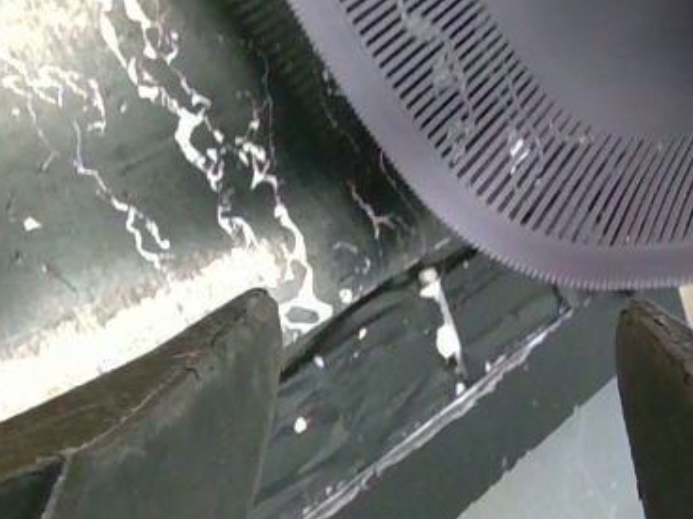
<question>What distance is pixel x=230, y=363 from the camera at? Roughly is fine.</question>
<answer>12 centimeters</answer>
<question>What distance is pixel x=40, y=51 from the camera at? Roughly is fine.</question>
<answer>33 centimeters</answer>
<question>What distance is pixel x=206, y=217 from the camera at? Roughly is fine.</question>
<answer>36 centimeters</answer>
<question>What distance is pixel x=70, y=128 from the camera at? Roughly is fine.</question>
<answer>34 centimeters</answer>
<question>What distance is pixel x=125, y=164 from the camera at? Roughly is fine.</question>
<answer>35 centimeters</answer>
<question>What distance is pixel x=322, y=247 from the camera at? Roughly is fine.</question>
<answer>39 centimeters</answer>
